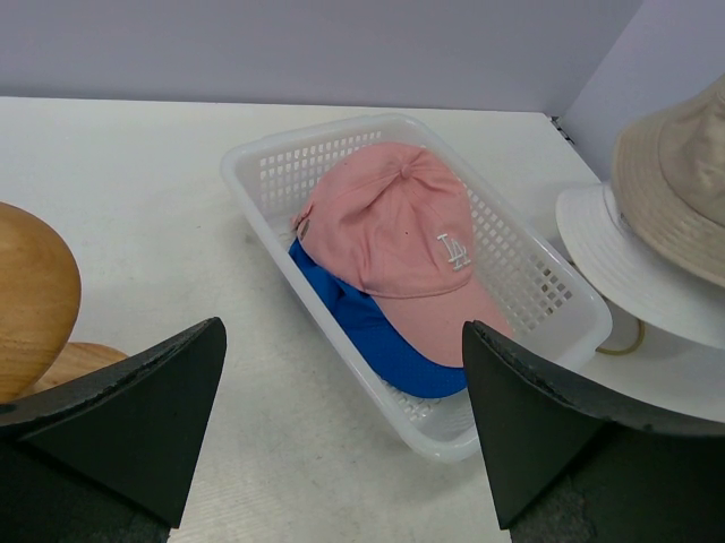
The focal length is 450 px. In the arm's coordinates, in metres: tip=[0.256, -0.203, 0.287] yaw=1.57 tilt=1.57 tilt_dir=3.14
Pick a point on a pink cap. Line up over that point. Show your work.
Pink cap: pixel (383, 221)
Spot straight below the gripper: (266, 503)
Error right in the image ≈ 0.071 m
Error up in the image ≈ 0.242 m
Image right, in the arm's axes = (cos(yaw), sin(yaw)) = (cos(1.57), sin(1.57)) = (0.001, 1.000)
Image up, in the arm's axes = (-sin(yaw), cos(yaw)) = (-1.000, 0.001)
Move = error right * image right + error up * image up = 0.071 * (0.001, 1.000) + 0.242 * (-1.000, 0.001) = (-0.242, 0.071) m
Goal = tip + move = (0.256, -0.203) + (-0.242, 0.071) = (0.014, -0.132) m
Distance to move = sqrt((-0.242)^2 + 0.071^2) = 0.252 m
Already lined up (within 0.02 m)? 0.252 >= 0.02, so no
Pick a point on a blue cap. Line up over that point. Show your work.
Blue cap: pixel (391, 356)
Spot straight below the gripper: (266, 503)
Error right in the image ≈ 0.098 m
Error up in the image ≈ 0.131 m
Image right, in the arm's axes = (cos(yaw), sin(yaw)) = (cos(1.57), sin(1.57)) = (0.001, 1.000)
Image up, in the arm's axes = (-sin(yaw), cos(yaw)) = (-1.000, 0.001)
Move = error right * image right + error up * image up = 0.098 * (0.001, 1.000) + 0.131 * (-1.000, 0.001) = (-0.131, 0.098) m
Goal = tip + move = (0.256, -0.203) + (-0.131, 0.098) = (0.125, -0.105) m
Distance to move = sqrt((-0.131)^2 + 0.098^2) = 0.164 m
Already lined up (within 0.02 m)? 0.164 >= 0.02, so no
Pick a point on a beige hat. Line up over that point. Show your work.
Beige hat: pixel (668, 169)
Spot straight below the gripper: (266, 503)
Error right in the image ≈ 0.313 m
Error up in the image ≈ 0.261 m
Image right, in the arm's axes = (cos(yaw), sin(yaw)) = (cos(1.57), sin(1.57)) = (0.001, 1.000)
Image up, in the arm's axes = (-sin(yaw), cos(yaw)) = (-1.000, 0.001)
Move = error right * image right + error up * image up = 0.313 * (0.001, 1.000) + 0.261 * (-1.000, 0.001) = (-0.261, 0.313) m
Goal = tip + move = (0.256, -0.203) + (-0.261, 0.313) = (-0.005, 0.110) m
Distance to move = sqrt((-0.261)^2 + 0.313^2) = 0.408 m
Already lined up (within 0.02 m)? 0.408 >= 0.02, so no
